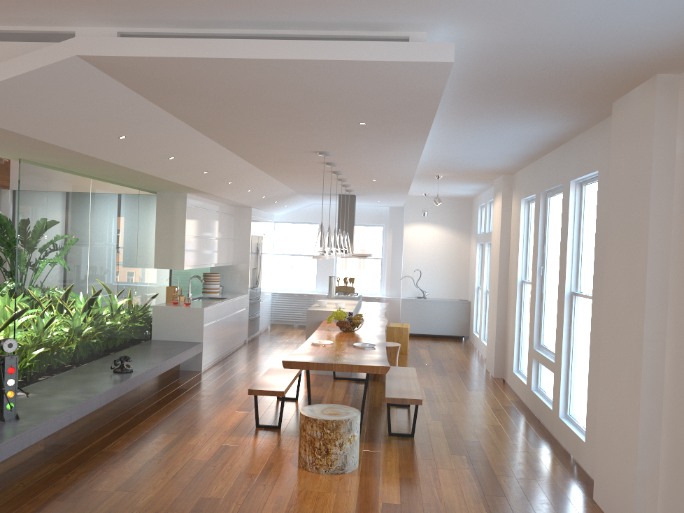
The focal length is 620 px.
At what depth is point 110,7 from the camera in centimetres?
284

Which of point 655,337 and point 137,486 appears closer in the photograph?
point 655,337

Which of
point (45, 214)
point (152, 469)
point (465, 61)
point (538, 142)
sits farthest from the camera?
point (538, 142)

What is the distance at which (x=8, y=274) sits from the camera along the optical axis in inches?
301

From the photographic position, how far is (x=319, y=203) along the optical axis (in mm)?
12603

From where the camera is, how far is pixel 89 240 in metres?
6.21

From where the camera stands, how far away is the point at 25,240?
5124 mm

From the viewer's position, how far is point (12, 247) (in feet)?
24.5

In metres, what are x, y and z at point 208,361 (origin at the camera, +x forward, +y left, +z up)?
(8.19, 1.76, -1.39)

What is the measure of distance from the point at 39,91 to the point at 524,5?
245 cm

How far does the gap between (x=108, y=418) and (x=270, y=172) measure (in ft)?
11.1

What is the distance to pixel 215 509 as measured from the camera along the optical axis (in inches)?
150

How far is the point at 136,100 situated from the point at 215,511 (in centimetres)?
258

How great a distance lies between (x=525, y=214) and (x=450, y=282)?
4.68 m

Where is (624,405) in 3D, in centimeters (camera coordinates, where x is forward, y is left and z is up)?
(376, -172, -91)

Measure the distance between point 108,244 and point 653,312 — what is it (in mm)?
5311

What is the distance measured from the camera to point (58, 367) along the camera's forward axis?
572cm

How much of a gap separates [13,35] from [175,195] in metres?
4.75

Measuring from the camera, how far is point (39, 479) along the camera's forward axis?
419 centimetres

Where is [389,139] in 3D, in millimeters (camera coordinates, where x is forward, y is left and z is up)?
(4922, -374, 928)

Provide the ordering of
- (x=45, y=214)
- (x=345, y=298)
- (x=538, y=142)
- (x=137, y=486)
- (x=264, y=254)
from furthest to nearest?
1. (x=264, y=254)
2. (x=345, y=298)
3. (x=538, y=142)
4. (x=45, y=214)
5. (x=137, y=486)

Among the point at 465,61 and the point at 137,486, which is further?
the point at 137,486

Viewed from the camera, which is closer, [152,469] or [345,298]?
[152,469]
